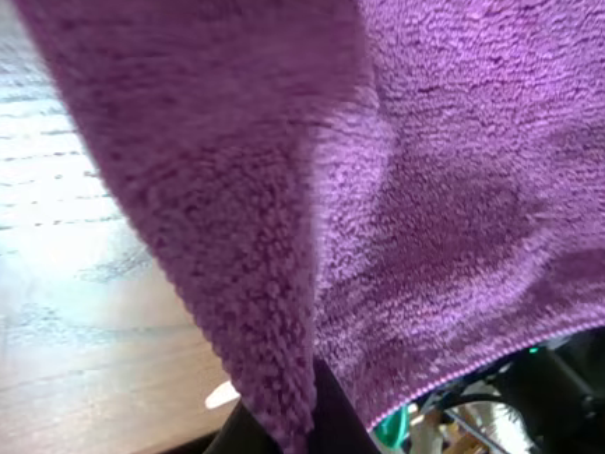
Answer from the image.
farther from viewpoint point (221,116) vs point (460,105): Point (460,105)
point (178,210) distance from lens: 10 centimetres
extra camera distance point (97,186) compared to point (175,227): 4 centimetres
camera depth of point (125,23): 10 centimetres
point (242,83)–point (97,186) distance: 6 centimetres
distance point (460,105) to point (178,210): 9 centimetres
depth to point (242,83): 11 centimetres
